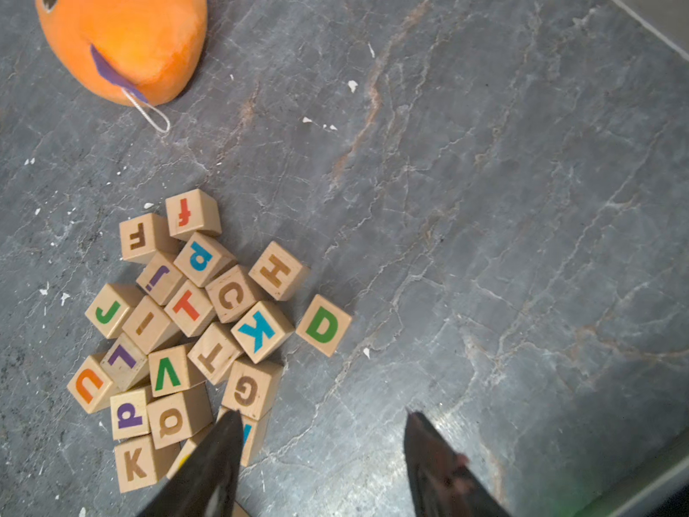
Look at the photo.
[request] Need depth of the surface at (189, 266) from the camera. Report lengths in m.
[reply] About 0.212 m.
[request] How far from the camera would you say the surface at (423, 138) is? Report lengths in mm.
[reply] Maybe 239 mm.
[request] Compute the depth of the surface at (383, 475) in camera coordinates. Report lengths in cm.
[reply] Its depth is about 20.8 cm.
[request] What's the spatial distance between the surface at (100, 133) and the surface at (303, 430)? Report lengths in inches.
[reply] It comes to 12.6 in.
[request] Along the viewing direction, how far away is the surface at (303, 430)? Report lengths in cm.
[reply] 21.7 cm, roughly.
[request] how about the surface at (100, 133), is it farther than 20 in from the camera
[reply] No.
